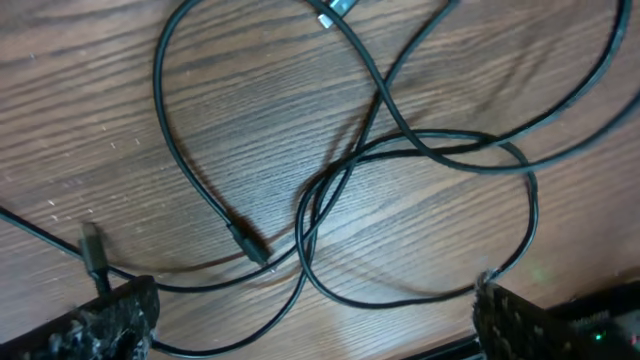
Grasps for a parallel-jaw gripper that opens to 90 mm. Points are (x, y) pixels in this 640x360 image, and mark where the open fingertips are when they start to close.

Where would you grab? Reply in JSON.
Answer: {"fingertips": [[68, 264], [122, 252]]}

